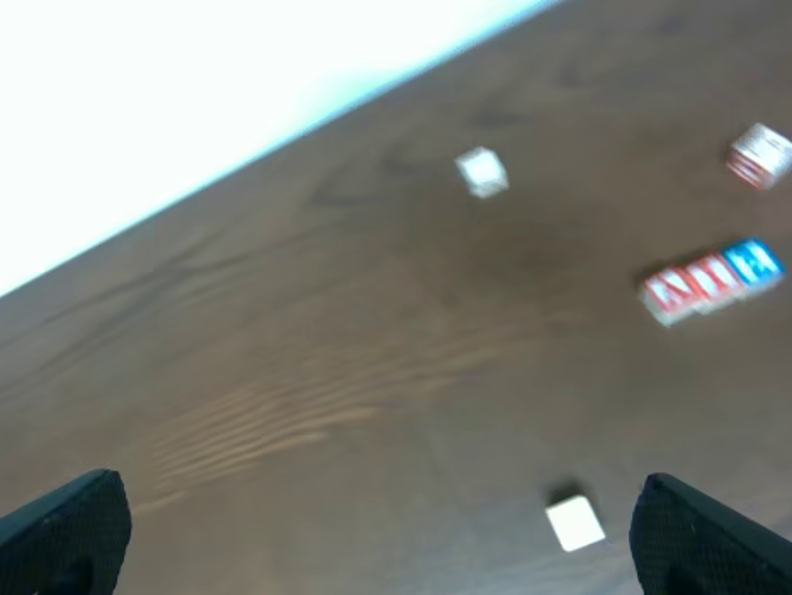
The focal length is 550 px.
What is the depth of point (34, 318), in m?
0.71
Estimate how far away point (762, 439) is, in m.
0.41
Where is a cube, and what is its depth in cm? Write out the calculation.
Location: (481, 169)
Endpoints: (472, 150), (494, 194)
Span in the image = sqrt((494 - 472)^2 + (194 - 150)^2) = 49 px
Real span: about 4.9 cm
Distance from the camera = focal length * real span / span in the image = 550 * 4.9 / 49 = 55.0 cm
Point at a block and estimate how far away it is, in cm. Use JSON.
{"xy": [765, 153], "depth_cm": 44.7}
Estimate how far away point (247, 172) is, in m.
0.67
